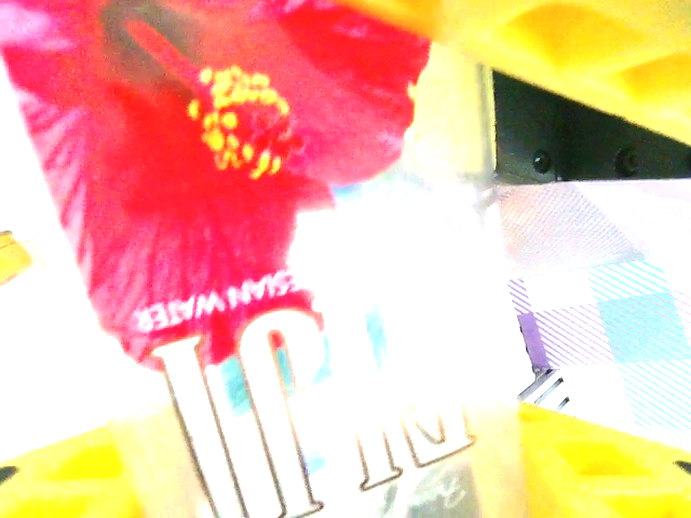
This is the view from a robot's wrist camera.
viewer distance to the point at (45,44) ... 3.9 centimeters
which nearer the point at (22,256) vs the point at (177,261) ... The point at (177,261)
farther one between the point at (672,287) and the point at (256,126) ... The point at (672,287)
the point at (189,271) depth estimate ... 4.4 centimeters
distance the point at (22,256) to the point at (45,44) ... 21.4 centimeters
